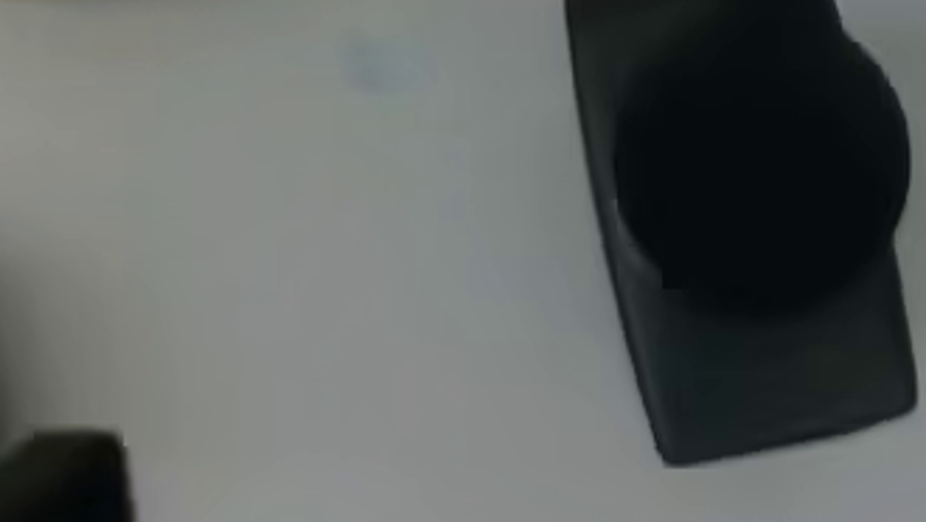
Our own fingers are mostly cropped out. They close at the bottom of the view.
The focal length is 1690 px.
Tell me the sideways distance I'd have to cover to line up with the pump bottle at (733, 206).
From here, 4 mm right.
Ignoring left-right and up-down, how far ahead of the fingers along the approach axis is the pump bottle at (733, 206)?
I'd say 63 mm.
